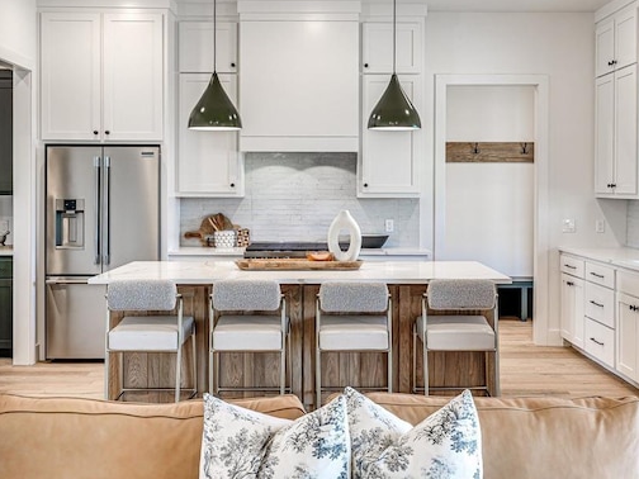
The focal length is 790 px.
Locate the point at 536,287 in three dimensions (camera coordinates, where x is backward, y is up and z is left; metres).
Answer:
(-6.74, -0.41, -1.87)

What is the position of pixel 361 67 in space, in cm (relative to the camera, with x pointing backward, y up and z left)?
(-644, 141, -35)

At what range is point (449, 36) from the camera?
663 cm

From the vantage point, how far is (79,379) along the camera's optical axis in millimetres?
5734

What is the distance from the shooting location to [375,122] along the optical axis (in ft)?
17.9

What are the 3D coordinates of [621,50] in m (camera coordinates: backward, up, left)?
(-6.01, 1.47, -2.34)

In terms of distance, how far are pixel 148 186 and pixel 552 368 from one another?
11.3 feet

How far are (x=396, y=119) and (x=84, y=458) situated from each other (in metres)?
3.73

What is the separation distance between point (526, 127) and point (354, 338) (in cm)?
492

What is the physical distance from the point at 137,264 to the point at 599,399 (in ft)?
12.0

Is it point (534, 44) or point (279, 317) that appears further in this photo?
point (534, 44)

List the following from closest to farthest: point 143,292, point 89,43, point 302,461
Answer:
point 302,461, point 143,292, point 89,43

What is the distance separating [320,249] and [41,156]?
2318 millimetres

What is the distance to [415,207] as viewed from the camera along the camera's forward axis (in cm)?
677

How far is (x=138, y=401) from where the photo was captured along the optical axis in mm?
4691

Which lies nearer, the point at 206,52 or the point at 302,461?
the point at 302,461

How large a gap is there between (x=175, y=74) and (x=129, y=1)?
0.66 metres

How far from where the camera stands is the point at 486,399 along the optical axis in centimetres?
222

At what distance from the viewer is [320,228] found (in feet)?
22.5

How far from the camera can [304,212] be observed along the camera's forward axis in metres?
6.87

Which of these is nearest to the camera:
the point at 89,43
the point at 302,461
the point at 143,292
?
the point at 302,461

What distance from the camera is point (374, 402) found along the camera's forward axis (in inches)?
86.5

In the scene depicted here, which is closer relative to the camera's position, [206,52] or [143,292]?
[143,292]
